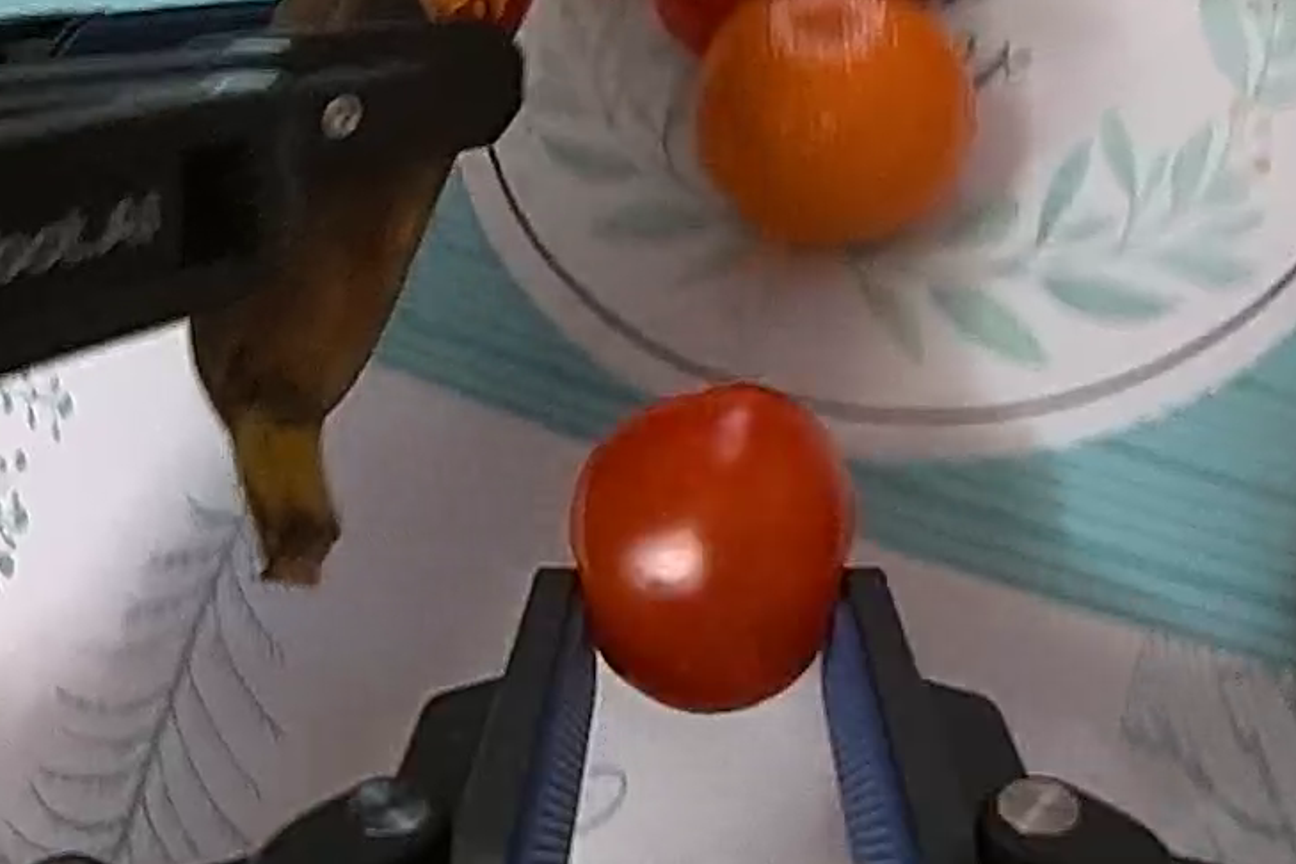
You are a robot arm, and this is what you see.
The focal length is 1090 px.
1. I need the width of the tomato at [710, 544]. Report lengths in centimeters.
Roughly 3.1 centimeters.
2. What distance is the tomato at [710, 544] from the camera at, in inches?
Roughly 4.4 inches.
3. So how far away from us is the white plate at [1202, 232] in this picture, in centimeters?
Roughly 17.6 centimeters.
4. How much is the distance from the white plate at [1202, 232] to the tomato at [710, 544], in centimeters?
Roughly 11.5 centimeters.
